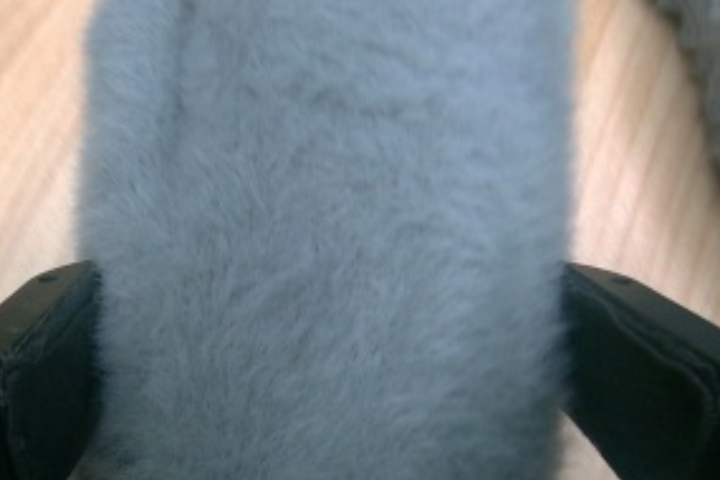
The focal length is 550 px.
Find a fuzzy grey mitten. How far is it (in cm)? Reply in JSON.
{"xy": [327, 145], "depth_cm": 10.8}
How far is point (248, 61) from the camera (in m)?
0.116
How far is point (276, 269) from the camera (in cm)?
10.0
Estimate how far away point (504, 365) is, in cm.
9.5
